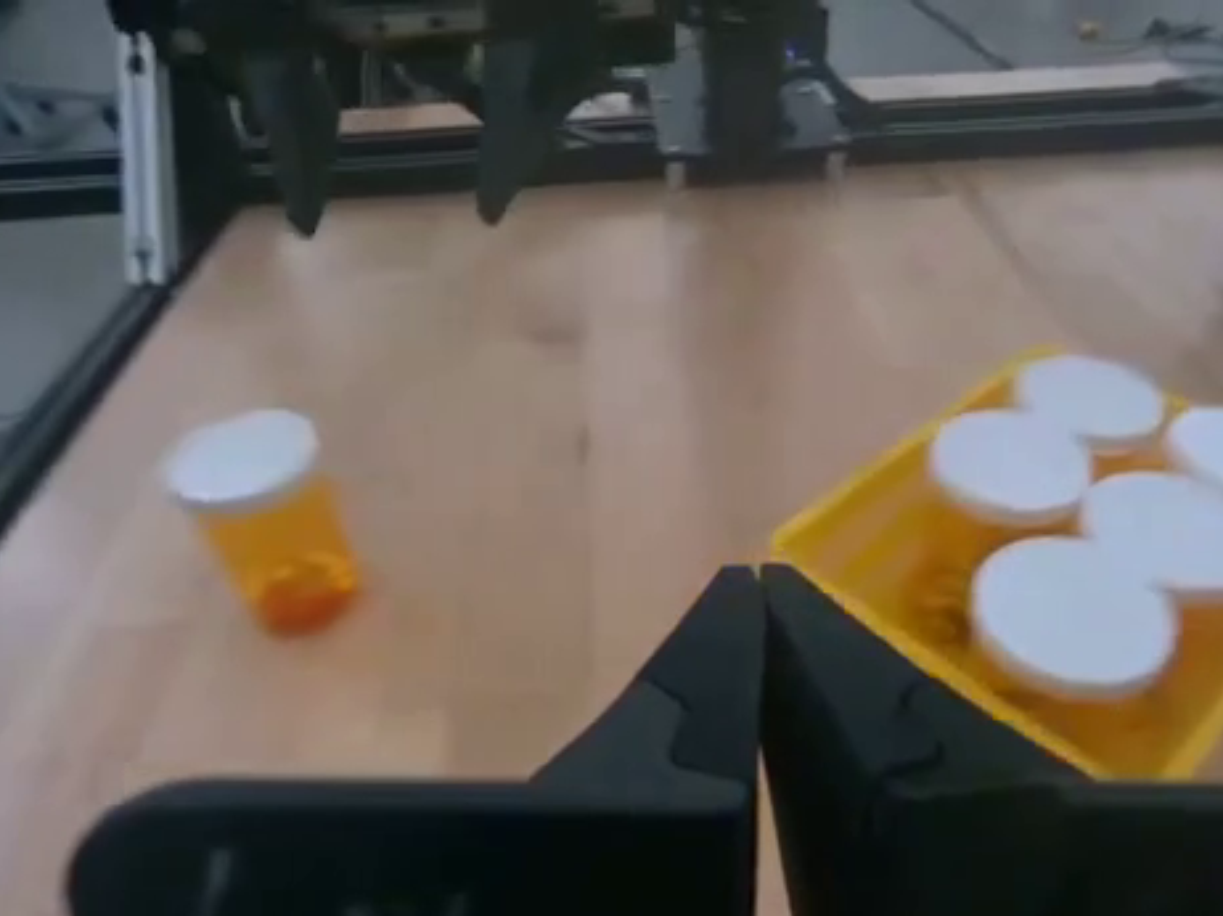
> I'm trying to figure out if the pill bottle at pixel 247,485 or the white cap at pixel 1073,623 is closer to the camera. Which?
The white cap
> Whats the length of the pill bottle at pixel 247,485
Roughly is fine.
Approx. 8 cm
